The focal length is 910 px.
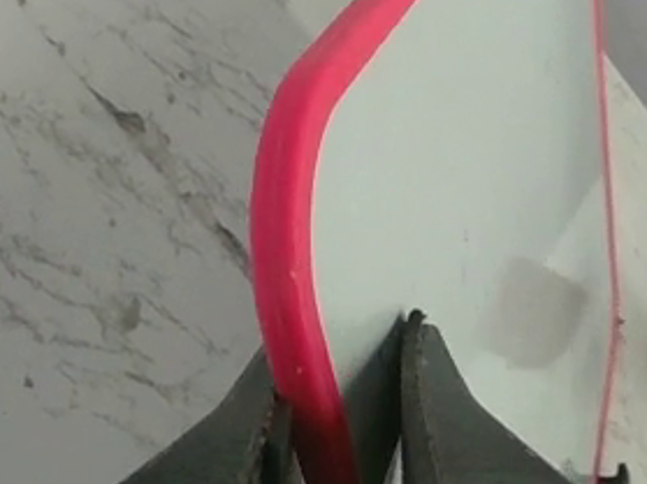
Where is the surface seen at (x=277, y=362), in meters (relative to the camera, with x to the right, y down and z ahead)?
(-0.005, 0.014, 0.110)

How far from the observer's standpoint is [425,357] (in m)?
0.124

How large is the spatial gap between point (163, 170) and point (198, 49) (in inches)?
2.96

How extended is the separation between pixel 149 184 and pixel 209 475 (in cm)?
26.8

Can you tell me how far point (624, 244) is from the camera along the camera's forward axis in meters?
0.605

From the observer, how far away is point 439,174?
16.2 centimetres

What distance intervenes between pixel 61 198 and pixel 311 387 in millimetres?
224

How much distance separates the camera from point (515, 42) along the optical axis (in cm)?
22.1

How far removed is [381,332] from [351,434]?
0.059 ft

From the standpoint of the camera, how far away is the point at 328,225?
0.369 ft

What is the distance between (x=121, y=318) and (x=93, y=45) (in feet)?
0.385

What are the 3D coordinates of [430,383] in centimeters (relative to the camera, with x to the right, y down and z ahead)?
(1.3, 1.7, 11.3)

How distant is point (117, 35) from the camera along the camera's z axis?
0.372 m

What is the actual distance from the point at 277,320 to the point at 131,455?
0.196 metres

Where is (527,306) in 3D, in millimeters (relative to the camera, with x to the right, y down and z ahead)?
(57, 18, 252)

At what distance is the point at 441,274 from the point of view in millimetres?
165

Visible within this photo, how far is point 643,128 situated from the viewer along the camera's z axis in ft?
2.423

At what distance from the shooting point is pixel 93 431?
28.2 centimetres
